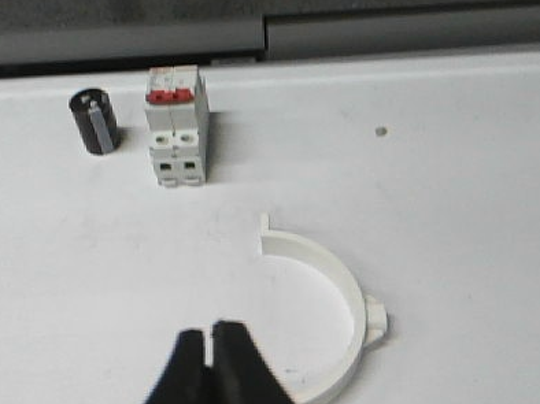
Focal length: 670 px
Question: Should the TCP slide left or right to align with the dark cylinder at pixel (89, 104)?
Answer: left

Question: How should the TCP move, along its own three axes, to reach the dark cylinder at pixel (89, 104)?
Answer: 3.6 inches left, then 1.6 inches down, then 15.2 inches forward

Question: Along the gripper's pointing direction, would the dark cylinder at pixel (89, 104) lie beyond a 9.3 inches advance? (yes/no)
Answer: yes

